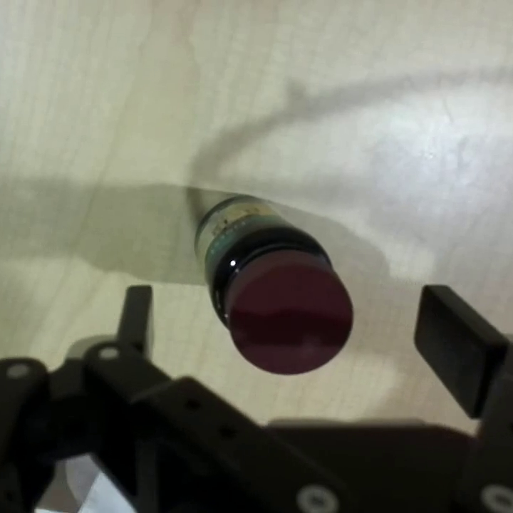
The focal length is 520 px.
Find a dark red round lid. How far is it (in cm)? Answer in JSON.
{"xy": [288, 298], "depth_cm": 16.8}
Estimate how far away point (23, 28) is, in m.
0.22
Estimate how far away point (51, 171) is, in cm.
23.8
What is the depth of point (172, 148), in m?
0.24
